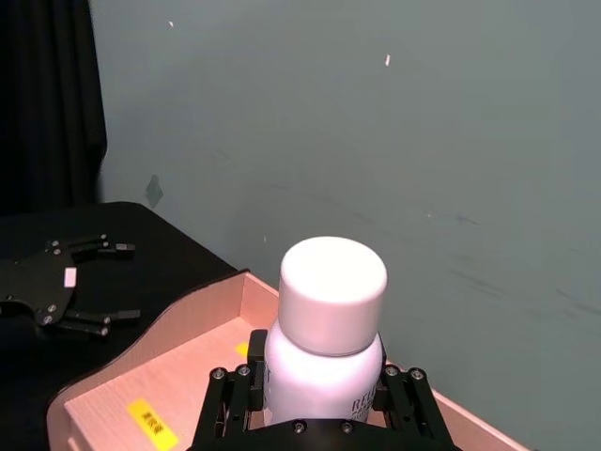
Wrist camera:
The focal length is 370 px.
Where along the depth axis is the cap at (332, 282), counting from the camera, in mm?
About 112 mm

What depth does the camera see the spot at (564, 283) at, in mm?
About 338 mm

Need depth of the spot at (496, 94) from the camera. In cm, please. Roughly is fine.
About 34 cm

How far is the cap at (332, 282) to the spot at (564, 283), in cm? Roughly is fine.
About 33 cm

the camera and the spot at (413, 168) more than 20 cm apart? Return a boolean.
True

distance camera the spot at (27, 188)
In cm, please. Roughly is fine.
About 88 cm

